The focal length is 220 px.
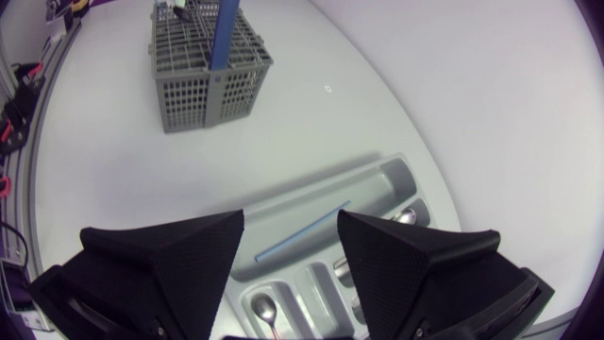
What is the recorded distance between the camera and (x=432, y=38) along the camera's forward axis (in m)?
0.44

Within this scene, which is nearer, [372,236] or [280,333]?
[372,236]

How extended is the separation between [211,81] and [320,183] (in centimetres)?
18.5

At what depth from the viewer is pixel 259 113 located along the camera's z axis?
358 millimetres

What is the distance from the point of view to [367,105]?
19.71 inches

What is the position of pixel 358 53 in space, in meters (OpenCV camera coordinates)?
(0.220, -0.359, 0.641)

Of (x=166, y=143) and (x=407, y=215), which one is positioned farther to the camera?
(x=407, y=215)

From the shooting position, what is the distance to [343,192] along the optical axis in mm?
345

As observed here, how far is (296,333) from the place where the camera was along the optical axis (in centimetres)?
21.2

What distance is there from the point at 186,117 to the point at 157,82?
8.2cm

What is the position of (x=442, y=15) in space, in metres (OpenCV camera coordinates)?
(0.409, -0.395, 0.380)

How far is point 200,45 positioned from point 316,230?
29.3 centimetres

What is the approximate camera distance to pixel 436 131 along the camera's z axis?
20.42 inches

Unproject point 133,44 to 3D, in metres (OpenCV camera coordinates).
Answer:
(-0.351, -0.252, 0.322)

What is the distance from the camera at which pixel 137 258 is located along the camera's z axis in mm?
39

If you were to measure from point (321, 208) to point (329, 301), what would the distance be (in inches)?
5.50

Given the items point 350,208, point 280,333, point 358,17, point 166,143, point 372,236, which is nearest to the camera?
point 372,236

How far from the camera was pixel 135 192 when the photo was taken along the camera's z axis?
0.730 ft

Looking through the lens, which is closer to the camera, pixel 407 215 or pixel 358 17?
pixel 407 215

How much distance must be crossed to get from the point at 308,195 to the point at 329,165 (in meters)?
0.10

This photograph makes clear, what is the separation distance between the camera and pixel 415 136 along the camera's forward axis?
534 mm

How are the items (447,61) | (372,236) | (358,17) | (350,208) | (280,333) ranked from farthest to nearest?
1. (358,17)
2. (447,61)
3. (350,208)
4. (280,333)
5. (372,236)

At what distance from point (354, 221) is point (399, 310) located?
0.05 m
